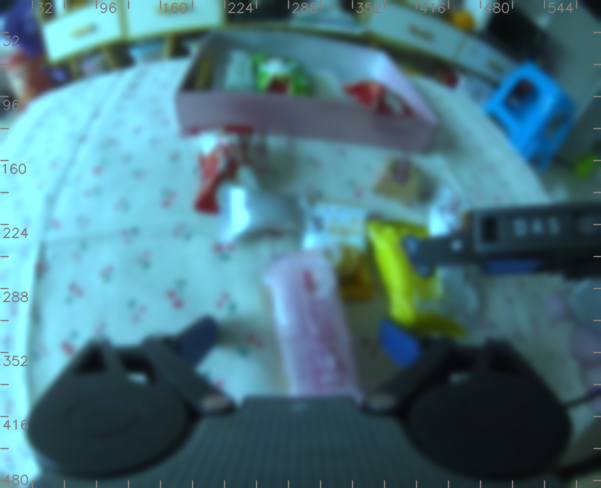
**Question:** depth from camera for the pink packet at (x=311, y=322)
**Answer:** 13.6 cm

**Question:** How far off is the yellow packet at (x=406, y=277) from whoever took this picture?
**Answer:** 16.6 cm

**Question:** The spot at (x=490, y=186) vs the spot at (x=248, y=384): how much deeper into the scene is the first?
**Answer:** 13.2 cm

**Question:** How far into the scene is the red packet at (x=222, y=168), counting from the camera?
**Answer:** 18.1 cm

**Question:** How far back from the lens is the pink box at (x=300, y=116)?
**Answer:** 22.3 cm

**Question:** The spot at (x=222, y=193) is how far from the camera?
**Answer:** 18.4 cm

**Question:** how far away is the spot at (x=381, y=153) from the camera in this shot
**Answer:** 25.7 cm

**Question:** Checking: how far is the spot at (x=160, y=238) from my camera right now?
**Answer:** 17.4 cm

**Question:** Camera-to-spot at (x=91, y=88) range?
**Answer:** 26.1 cm

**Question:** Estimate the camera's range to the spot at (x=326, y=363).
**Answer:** 12.9 cm

